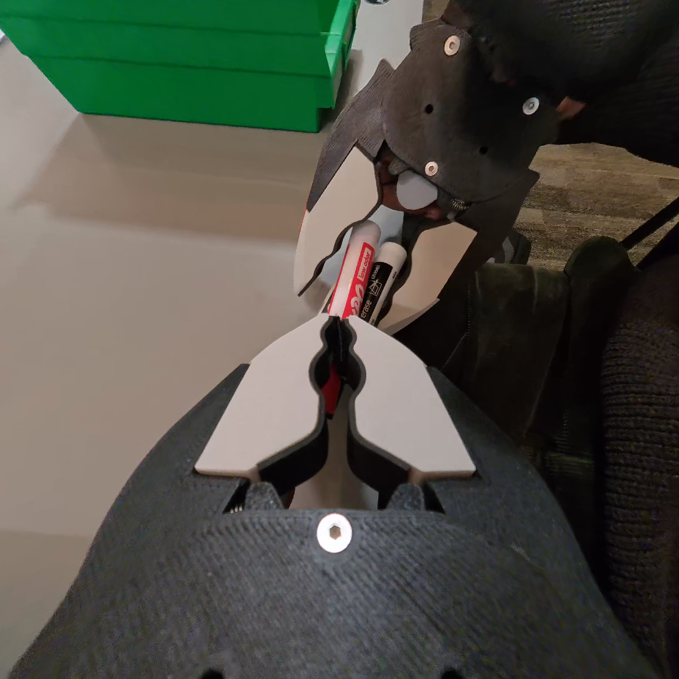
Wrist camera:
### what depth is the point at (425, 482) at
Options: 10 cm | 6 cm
6 cm

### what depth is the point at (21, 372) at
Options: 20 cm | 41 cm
20 cm

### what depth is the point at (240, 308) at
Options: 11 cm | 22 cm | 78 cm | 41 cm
22 cm

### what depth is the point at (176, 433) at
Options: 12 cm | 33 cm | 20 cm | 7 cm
7 cm

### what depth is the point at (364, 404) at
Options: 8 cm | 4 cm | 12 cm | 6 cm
8 cm

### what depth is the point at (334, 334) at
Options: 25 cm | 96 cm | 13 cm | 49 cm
13 cm

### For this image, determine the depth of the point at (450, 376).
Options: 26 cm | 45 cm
26 cm

